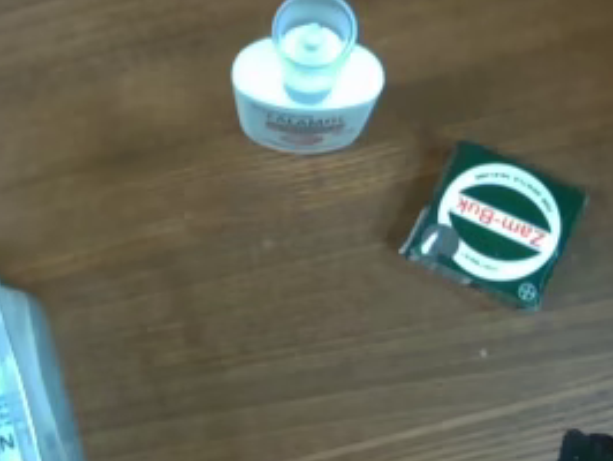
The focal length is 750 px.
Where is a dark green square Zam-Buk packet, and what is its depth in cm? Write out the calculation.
Pixel: (494, 224)
Edge pixels: (434, 198), (560, 254)
Size in pixels = √((560 − 434)² + (254 − 198)²) = 138 px
Actual size ≈ 6.3 cm
Distance = focal length × actual size / size in pixels = 750 × 6.3 / 138 = 34.2 cm
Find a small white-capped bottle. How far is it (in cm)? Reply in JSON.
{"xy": [305, 74], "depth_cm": 28.6}
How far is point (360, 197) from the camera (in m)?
0.393
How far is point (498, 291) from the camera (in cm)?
35.5
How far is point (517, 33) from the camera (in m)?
0.403
